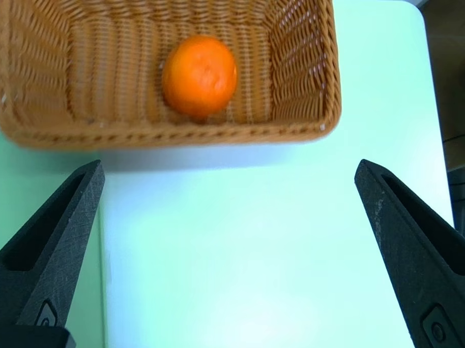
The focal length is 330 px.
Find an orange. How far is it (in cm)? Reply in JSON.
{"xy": [200, 72], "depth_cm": 28.6}
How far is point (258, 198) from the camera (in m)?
0.36
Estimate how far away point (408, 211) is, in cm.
9.4
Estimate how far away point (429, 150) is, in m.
0.39
